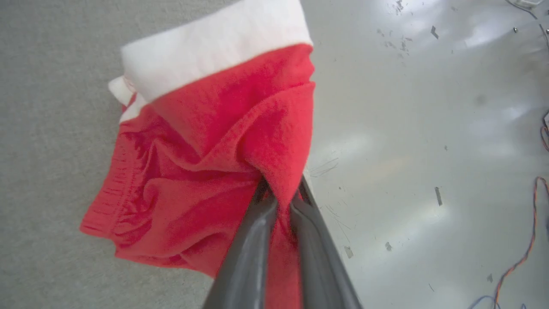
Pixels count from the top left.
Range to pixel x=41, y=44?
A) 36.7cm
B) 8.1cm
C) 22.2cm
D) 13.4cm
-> D) 13.4cm
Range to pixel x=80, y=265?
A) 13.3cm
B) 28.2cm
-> A) 13.3cm
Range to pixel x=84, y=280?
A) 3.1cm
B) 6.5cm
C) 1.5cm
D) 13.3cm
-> D) 13.3cm
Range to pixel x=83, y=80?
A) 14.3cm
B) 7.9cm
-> A) 14.3cm
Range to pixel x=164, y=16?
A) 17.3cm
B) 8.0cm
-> A) 17.3cm
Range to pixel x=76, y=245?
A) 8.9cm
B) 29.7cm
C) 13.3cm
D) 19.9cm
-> C) 13.3cm
